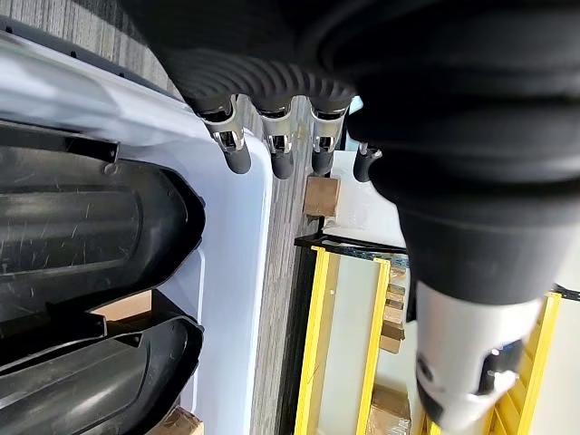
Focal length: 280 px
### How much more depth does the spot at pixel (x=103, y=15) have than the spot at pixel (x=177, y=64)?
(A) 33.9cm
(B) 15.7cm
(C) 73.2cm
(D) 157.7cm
A

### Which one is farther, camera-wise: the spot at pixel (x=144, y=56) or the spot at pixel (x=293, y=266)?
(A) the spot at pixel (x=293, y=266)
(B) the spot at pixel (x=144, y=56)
A

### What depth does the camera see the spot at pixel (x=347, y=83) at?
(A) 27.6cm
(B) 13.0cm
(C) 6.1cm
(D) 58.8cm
C

